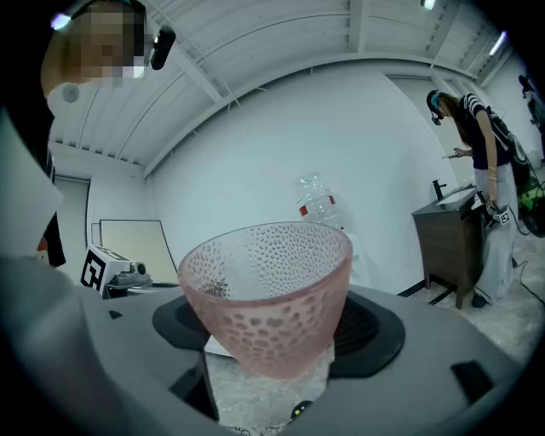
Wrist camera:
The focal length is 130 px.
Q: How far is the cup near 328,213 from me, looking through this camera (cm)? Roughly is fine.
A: 74
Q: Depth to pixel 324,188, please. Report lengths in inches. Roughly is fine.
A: 31
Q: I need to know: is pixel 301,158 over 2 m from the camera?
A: no
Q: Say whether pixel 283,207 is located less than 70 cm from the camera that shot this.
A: no
